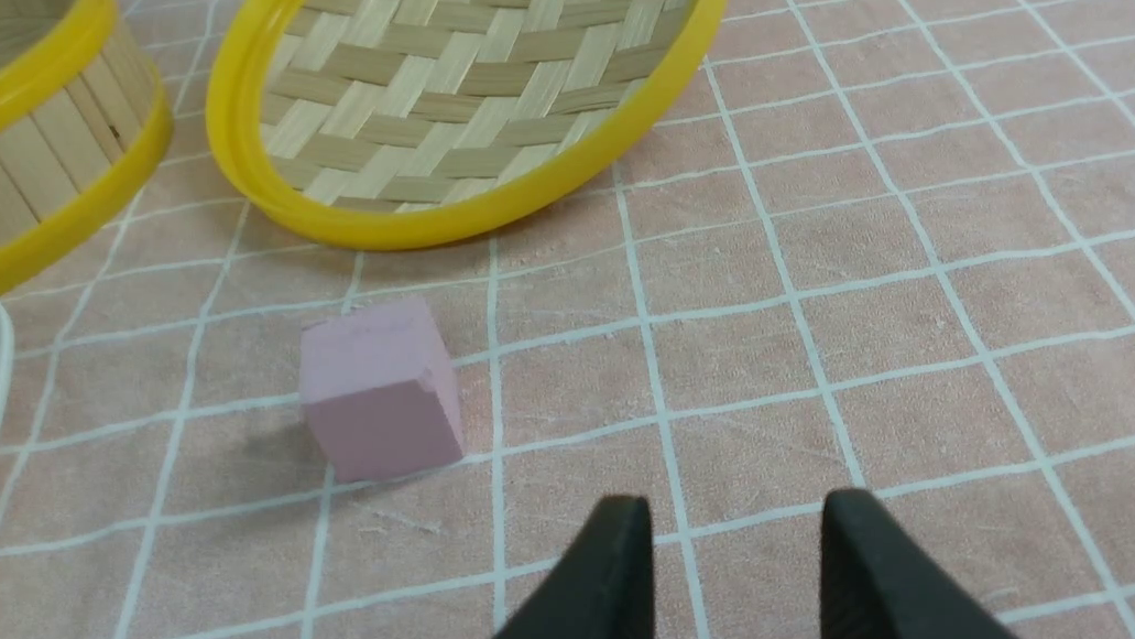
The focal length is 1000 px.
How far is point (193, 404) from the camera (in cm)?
31.5
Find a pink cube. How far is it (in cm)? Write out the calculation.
Location: (375, 360)
Edge pixels: (358, 310), (400, 475)
Apparent span = sqrt((400 - 358)^2 + (475 - 310)^2) = 170 px
Actual span: about 4.8 cm
Depth = focal length * actual span / apparent span = 1000 * 4.8 / 170 = 28.2 cm
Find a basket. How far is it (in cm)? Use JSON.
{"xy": [67, 101], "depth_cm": 37.9}
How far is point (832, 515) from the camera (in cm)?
10.8
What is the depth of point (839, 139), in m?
0.384
